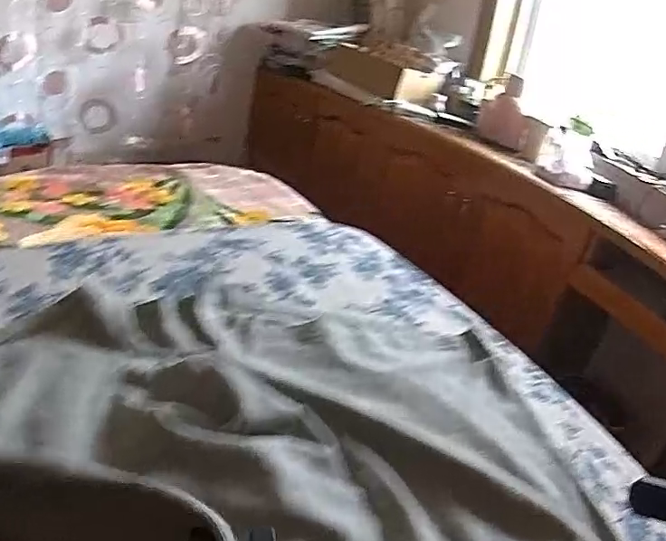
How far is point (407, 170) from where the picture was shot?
1622mm

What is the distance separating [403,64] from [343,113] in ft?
0.85

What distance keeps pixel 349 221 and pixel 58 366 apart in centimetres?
159.7

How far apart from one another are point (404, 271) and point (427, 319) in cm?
7.7

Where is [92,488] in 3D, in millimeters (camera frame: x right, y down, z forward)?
(-66, 58, 135)

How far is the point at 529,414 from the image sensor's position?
340mm

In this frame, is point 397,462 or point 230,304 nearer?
point 397,462

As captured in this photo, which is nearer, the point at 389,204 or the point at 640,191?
the point at 640,191

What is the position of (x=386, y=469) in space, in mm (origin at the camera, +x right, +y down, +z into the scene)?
(27, 91, 249)

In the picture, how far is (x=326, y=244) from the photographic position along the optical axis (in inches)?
19.68

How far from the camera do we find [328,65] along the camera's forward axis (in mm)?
1872

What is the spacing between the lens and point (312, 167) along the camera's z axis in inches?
75.69

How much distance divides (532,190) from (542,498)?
3.842 ft

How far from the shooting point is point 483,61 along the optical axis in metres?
1.77

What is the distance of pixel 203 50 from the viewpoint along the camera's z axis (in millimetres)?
1913

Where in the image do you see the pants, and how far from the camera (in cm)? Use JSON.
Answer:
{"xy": [337, 455], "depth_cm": 25.2}

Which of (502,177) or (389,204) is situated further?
(389,204)

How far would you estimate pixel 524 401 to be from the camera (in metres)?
0.35
